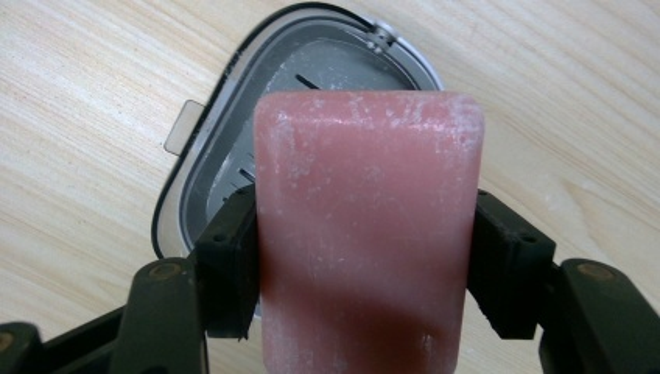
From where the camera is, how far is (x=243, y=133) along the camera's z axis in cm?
15.3

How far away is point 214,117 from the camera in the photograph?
14.1 cm

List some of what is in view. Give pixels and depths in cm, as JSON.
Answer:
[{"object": "soap dish", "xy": [235, 165], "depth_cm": 15.7}, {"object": "pink soap bar", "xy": [366, 234], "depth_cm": 7.6}]

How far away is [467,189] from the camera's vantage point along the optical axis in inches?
2.90

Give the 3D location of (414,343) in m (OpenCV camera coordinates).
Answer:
(0.021, 0.038, 0.082)

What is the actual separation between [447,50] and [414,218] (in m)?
0.122

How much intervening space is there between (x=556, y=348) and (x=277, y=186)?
6.6 centimetres

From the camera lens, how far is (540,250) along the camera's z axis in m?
0.070

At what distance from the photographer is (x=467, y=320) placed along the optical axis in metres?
0.207

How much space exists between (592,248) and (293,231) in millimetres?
198

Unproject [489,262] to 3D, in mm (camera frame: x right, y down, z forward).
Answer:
(37, 17, 78)

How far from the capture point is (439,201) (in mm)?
74

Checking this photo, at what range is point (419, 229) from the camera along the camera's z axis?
0.248ft

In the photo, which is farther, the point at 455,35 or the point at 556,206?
the point at 556,206

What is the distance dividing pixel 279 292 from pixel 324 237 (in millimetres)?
19

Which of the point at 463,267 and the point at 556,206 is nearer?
the point at 463,267

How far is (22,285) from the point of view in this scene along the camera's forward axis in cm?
20.5

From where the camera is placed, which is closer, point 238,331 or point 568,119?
point 238,331
